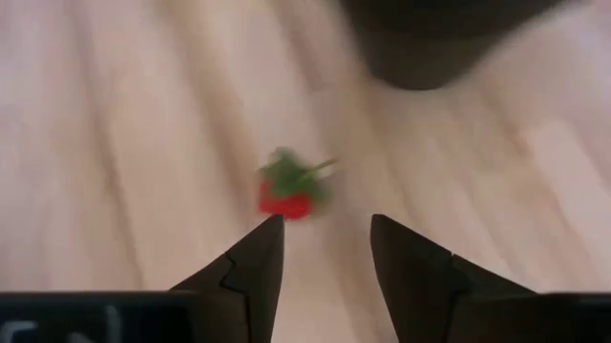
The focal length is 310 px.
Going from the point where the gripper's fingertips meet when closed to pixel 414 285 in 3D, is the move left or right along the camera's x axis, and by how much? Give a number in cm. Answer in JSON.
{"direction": "right", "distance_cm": 1.7}

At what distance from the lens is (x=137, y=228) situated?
19.6cm

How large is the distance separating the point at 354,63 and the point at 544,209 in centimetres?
12.7

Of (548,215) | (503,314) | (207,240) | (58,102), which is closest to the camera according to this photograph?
(503,314)

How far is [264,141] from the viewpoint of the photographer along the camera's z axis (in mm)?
190

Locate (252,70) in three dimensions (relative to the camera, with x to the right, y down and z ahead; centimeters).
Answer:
(-3.3, -6.6, 20.0)

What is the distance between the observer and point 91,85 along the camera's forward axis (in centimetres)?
22.5

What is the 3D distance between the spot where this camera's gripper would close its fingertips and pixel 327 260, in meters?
0.067

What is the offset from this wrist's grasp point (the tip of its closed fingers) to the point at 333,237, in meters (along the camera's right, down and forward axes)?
(0.006, 0.017, 0.062)

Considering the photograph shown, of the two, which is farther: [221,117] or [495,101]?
[221,117]

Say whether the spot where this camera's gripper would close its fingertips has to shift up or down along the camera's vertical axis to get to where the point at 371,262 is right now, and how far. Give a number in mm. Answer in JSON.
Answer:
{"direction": "down", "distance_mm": 29}

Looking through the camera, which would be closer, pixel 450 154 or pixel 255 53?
pixel 450 154

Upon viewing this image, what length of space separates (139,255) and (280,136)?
0.115 metres

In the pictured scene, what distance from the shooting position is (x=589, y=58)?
0.161m

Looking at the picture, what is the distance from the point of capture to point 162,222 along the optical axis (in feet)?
0.635

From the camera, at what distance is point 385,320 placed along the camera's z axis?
15.9cm

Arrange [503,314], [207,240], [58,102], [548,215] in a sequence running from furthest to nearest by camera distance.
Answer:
[58,102] → [207,240] → [548,215] → [503,314]

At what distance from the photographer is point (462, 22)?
91 millimetres

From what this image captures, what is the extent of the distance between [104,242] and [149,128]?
0.262ft

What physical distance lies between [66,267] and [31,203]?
56 mm

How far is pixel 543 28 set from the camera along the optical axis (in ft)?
0.553

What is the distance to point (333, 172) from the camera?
17.8 cm

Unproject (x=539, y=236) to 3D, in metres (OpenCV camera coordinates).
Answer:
(0.116, 0.031, 0.152)

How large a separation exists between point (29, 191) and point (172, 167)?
11.4 cm

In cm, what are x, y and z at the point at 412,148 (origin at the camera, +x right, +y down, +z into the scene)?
(6.0, -1.4, 17.1)

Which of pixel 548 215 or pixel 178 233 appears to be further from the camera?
pixel 178 233

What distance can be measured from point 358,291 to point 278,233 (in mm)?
95
